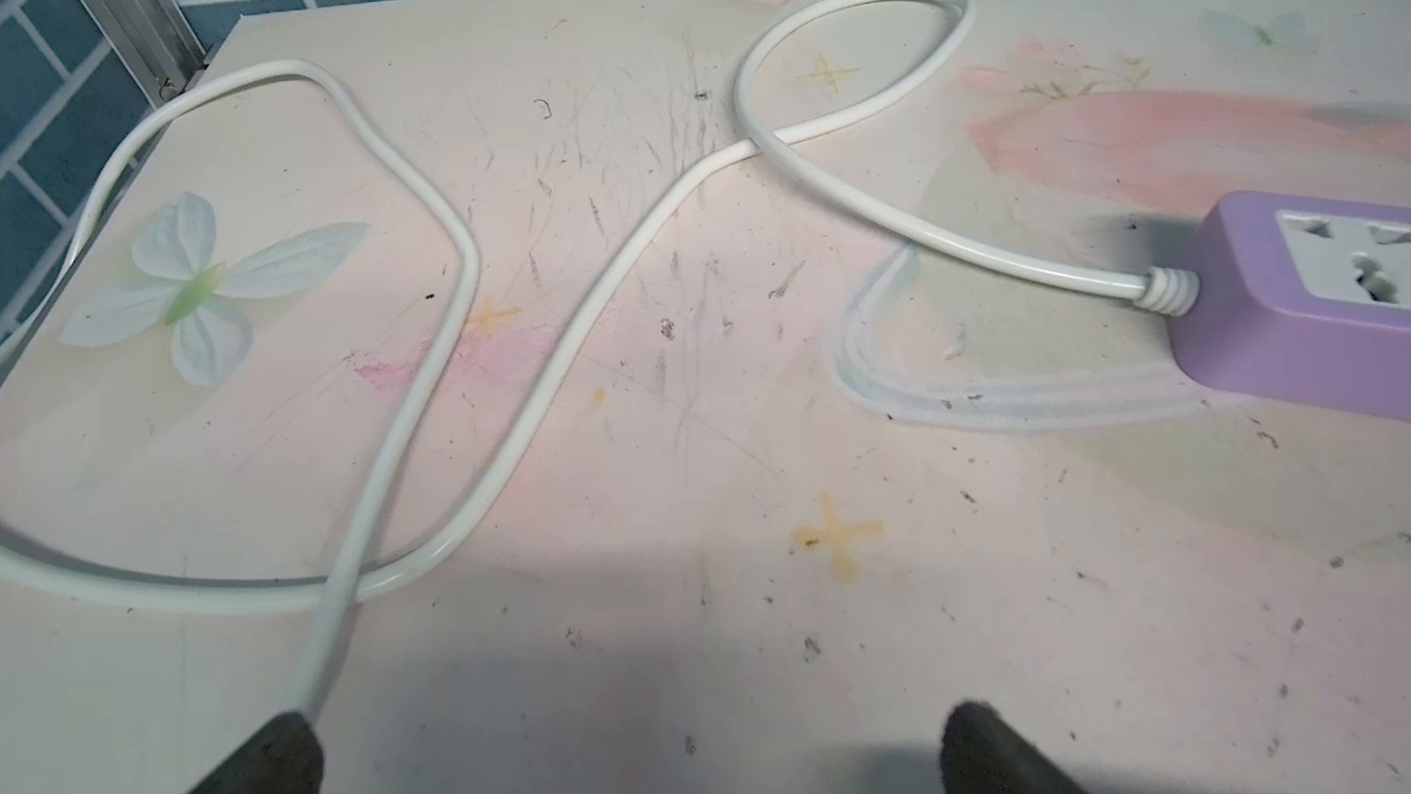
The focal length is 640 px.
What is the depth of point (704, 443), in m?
0.195
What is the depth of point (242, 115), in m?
0.323
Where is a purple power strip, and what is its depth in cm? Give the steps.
Position in the image: (1364, 356)
Edge pixels: (1362, 412), (1387, 206)
Apparent size = sqrt((1387 - 1362)^2 + (412 - 206)^2) = 208 px
Actual size: about 5.8 cm
Depth = focal length * actual size / apparent size = 640 * 5.8 / 208 = 17.8 cm
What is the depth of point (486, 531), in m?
0.185
